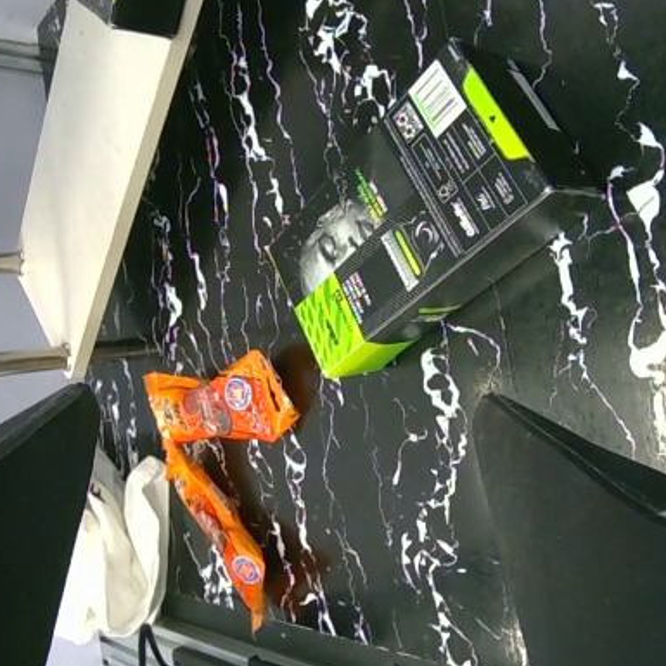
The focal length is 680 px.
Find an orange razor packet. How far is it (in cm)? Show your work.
Pixel: (208, 505)
Edge pixels: (174, 441), (265, 605)
Apparent size = √((265 - 174)² + (605 - 441)²) = 188 px
True size ≈ 16.3 cm
Distance = focal length · true size / apparent size = 680 · 16.3 / 188 = 59.0 cm
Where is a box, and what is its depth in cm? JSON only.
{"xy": [466, 180], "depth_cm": 33.2}
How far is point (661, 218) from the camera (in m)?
0.315
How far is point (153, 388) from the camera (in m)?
0.627
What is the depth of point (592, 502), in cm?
9.3
